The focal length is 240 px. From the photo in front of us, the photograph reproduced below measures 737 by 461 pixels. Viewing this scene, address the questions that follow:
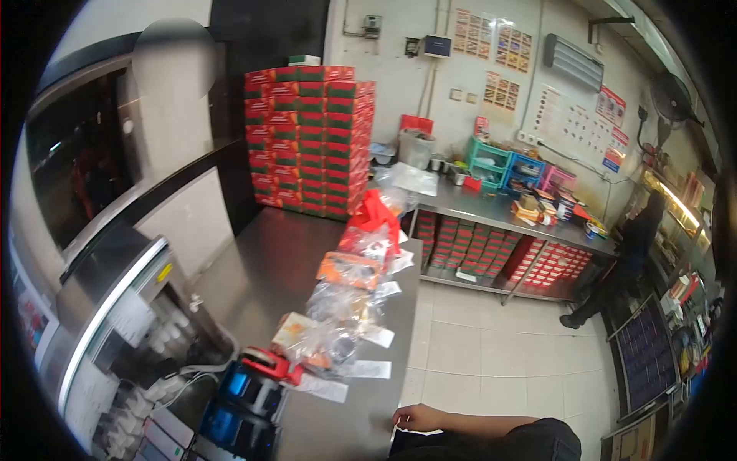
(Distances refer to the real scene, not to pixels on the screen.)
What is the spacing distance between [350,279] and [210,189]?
609 millimetres

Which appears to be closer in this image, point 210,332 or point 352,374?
point 210,332

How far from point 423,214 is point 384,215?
71.7 cm

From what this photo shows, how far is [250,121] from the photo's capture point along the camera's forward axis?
34.17 inches

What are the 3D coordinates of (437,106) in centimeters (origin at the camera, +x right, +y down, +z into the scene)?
(48.9, -89.5, 153.9)

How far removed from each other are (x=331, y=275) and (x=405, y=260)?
0.357 metres

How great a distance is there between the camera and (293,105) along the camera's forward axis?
0.811m

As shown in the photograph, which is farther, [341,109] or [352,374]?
[341,109]

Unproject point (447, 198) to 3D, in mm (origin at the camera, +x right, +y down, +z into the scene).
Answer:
(508, -195, 1518)

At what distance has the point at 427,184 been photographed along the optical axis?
142.6 centimetres

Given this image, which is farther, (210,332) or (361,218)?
(361,218)

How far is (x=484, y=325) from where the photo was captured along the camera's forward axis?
1.550m

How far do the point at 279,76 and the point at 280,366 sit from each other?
0.996m

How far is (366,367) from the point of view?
0.573 metres

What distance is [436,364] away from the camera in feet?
4.372

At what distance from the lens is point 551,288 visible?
63.46 inches

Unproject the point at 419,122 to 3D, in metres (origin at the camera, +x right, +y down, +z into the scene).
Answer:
(0.357, -0.776, 1.612)

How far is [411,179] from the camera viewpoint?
55.86 inches

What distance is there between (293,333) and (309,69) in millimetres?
882

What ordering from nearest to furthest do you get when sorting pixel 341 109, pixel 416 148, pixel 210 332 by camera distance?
1. pixel 210 332
2. pixel 341 109
3. pixel 416 148

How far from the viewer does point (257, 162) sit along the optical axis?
993 millimetres

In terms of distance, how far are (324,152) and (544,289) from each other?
2048 millimetres

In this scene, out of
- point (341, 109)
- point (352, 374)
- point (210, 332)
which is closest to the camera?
point (210, 332)
